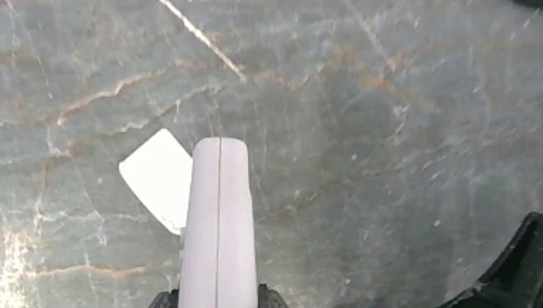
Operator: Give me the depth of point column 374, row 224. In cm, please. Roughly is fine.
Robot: ~35 cm.
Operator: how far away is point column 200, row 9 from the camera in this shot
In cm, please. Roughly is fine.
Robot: ~34 cm.
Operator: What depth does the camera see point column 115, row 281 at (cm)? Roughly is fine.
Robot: ~31 cm.
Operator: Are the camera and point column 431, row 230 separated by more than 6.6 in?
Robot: Yes.
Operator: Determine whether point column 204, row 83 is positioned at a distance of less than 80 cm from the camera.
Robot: Yes.
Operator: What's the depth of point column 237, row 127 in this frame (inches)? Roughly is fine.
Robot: ~13 in.
